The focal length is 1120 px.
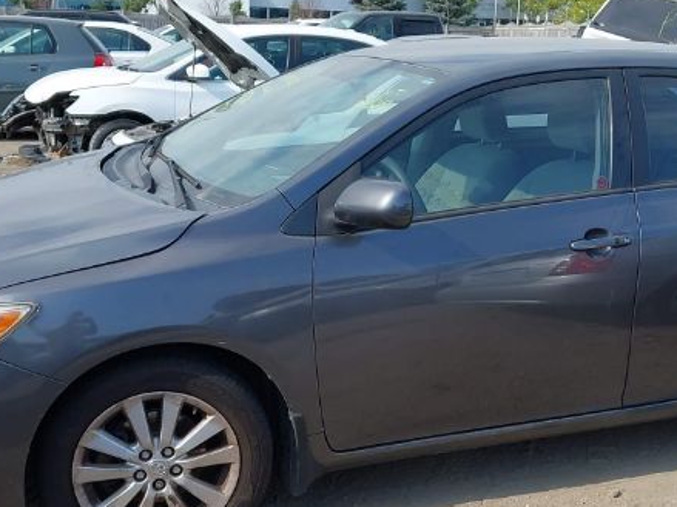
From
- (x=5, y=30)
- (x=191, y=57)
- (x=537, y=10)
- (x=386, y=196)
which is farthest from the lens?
(x=537, y=10)

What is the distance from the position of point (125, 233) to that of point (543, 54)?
1.75 m

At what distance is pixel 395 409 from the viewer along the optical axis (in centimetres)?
380

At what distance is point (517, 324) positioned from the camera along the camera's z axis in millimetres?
3886

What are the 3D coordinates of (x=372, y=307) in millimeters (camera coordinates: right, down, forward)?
(112, 177, 3668)

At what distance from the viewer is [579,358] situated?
158 inches

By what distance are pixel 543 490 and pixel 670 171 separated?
1.31 m

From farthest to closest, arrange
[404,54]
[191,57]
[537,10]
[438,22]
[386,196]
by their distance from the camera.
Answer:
[537,10] > [438,22] > [191,57] > [404,54] > [386,196]

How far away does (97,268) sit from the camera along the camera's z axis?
11.4 feet

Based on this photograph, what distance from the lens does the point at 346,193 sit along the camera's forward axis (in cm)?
365

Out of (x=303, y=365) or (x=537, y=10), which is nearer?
(x=303, y=365)

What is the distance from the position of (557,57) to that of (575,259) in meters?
0.81

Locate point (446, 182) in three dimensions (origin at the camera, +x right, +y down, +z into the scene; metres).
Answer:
(0.38, -0.25, 3.92)

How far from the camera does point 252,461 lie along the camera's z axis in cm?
365

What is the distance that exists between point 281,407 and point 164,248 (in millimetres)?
657

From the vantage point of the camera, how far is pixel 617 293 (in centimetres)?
402

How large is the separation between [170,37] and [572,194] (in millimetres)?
15715

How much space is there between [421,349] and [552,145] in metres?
0.95

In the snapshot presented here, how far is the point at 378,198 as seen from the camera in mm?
3594

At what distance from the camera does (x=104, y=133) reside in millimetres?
10635

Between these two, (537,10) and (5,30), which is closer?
(5,30)

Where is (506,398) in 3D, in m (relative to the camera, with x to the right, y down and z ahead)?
(0.60, 0.52, 3.97)

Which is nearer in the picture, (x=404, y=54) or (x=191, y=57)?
(x=404, y=54)
